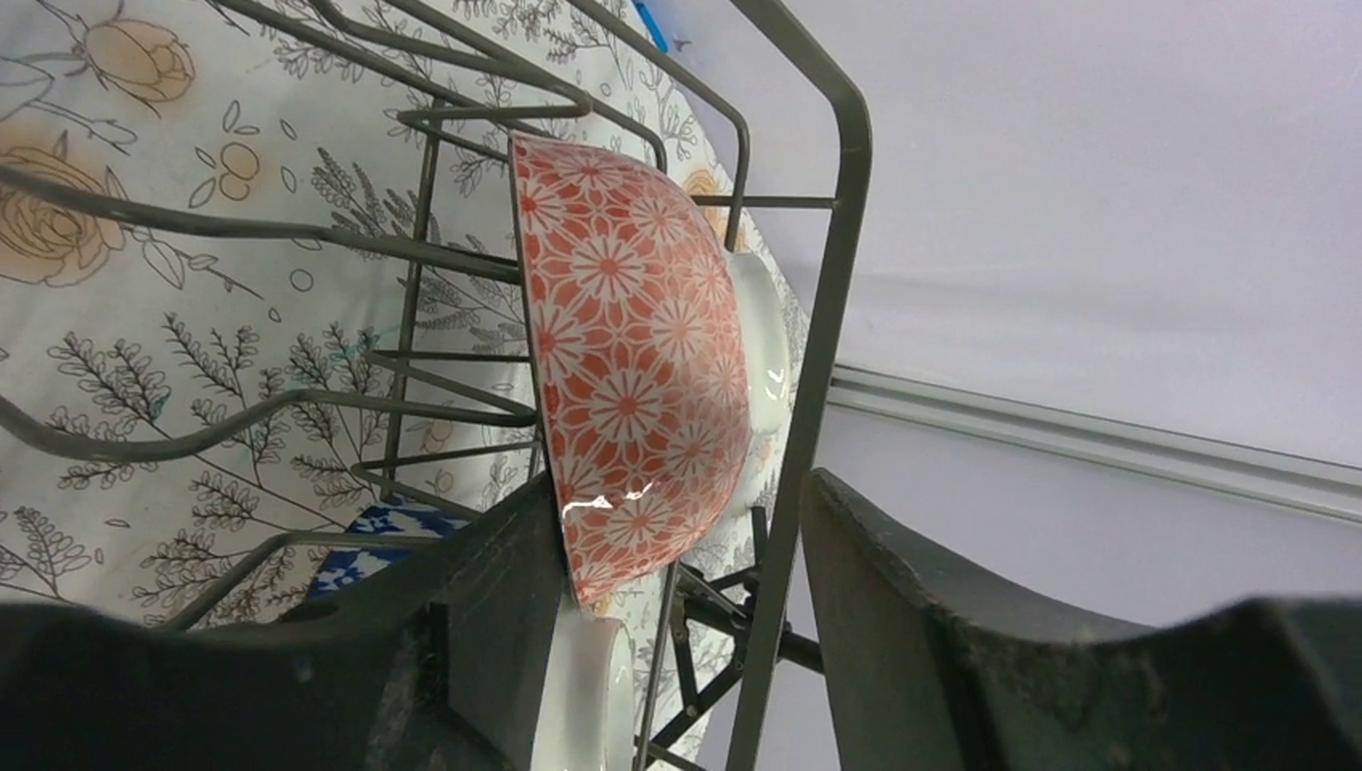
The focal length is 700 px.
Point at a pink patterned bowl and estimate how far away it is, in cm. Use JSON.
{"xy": [636, 338], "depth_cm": 12.0}
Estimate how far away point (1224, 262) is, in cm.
30.0
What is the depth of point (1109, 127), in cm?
25.6
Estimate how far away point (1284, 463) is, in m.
0.45
